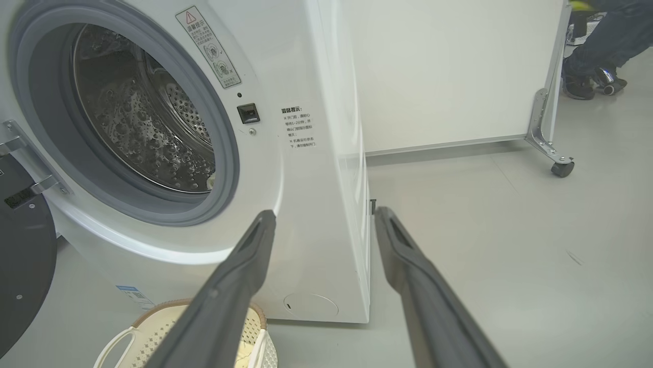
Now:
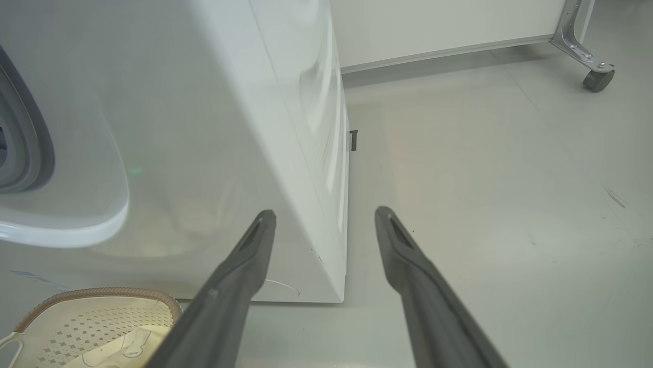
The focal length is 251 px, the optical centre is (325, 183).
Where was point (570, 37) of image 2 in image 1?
[539, 136]
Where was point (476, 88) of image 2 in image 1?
[469, 171]
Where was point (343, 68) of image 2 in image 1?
[366, 153]
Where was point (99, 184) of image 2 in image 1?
[242, 224]
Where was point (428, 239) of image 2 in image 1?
hidden
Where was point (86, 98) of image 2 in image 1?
[269, 184]
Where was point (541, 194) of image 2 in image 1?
[517, 254]
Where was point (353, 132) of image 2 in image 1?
[373, 200]
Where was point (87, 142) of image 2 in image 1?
[253, 202]
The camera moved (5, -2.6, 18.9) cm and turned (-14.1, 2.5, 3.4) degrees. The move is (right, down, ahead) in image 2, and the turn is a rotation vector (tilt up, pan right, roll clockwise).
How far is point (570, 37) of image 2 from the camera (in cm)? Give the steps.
In image 1: (539, 136)
Lens distortion: too large to triangulate
Depth ≈ 59.5 cm
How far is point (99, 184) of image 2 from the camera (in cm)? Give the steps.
In image 1: (242, 224)
Lens distortion: too large to triangulate
Depth ≈ 21.5 cm
